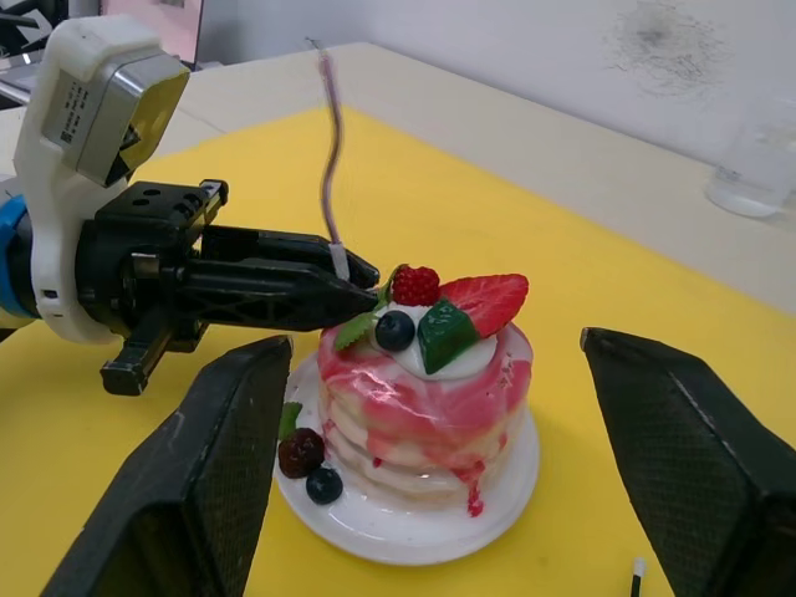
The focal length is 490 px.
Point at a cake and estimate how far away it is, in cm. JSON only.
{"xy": [427, 373], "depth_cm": 16.8}
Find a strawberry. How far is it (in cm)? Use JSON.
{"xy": [490, 299], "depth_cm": 18.3}
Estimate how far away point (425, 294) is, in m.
0.181
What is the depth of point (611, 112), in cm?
60.4
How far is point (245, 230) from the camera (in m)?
0.204
